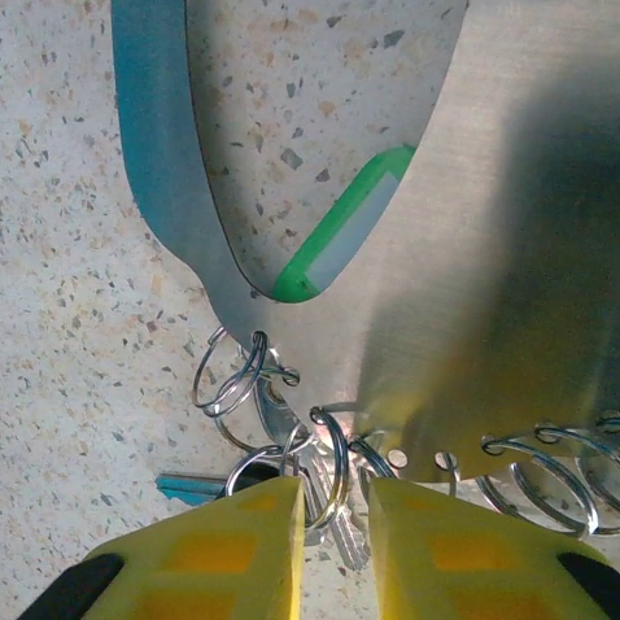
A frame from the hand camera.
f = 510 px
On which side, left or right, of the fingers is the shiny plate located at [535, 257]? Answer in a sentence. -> Compared with the jaws, the shiny plate located at [535, 257] is off to the right.
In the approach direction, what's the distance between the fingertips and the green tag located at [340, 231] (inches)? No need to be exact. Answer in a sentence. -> Along the gripper's pointing direction, the green tag located at [340, 231] lies ahead of the fingertips by 1 in.
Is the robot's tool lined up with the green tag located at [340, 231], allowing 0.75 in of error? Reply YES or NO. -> NO
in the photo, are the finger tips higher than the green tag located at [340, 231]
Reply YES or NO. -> NO.
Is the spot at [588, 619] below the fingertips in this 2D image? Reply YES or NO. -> YES.
